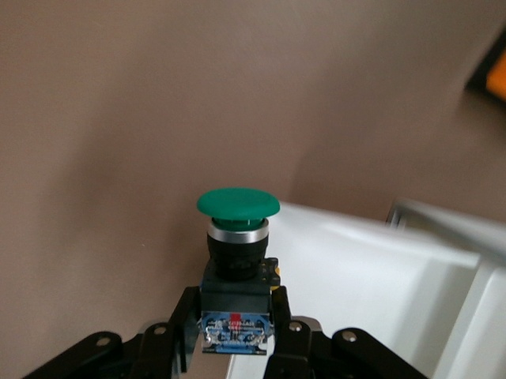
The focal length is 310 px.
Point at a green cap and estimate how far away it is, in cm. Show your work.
Pixel: (238, 208)
Edge pixels: (198, 209), (279, 209)
Size in the image = 279 − 198 = 81 px
Physical size ≈ 3.8 cm
Depth = focal length × physical size ÷ size in the image = 310 × 3.8 ÷ 81 = 14.5 cm
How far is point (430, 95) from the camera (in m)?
0.323
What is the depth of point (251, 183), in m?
0.346
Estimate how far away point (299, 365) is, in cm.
8.8
